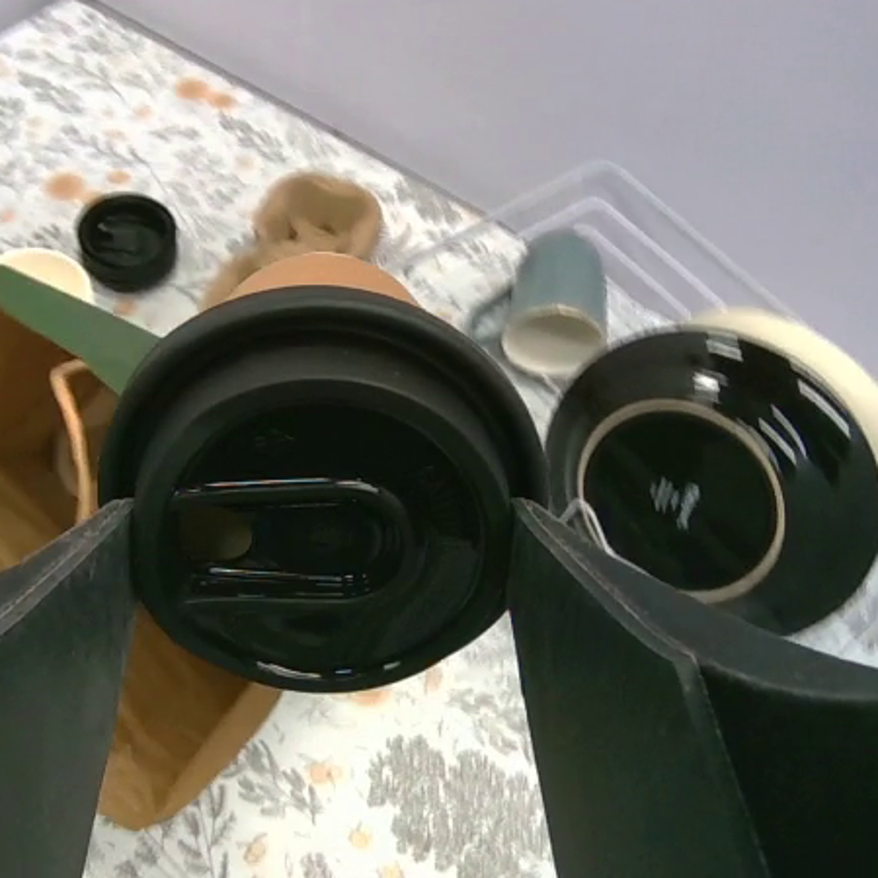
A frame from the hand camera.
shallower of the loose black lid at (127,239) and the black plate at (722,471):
black plate
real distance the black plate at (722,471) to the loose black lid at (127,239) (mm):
532
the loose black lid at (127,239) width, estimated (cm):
8.8
